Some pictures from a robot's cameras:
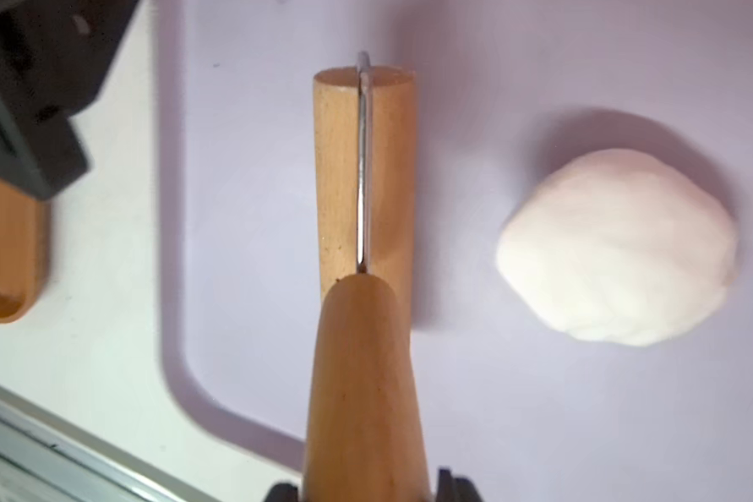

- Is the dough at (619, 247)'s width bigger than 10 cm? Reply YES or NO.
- NO.
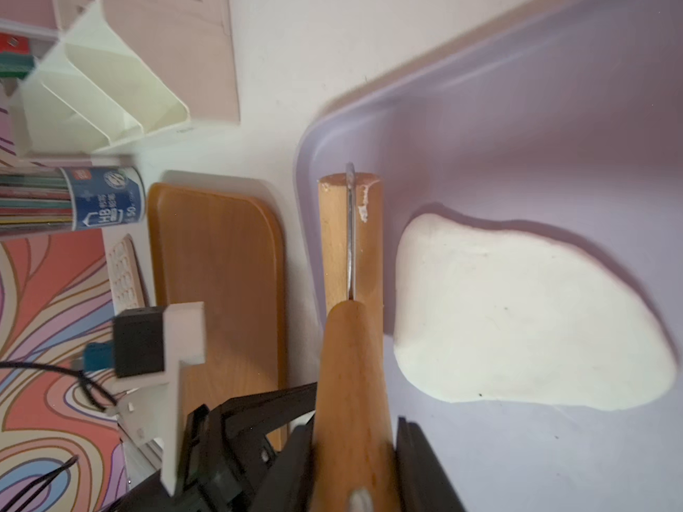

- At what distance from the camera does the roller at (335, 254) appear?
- I'd estimate 15.8 cm.
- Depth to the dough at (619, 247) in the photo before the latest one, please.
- About 17.2 cm from the camera.
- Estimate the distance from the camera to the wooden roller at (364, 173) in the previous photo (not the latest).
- Around 15.3 cm.
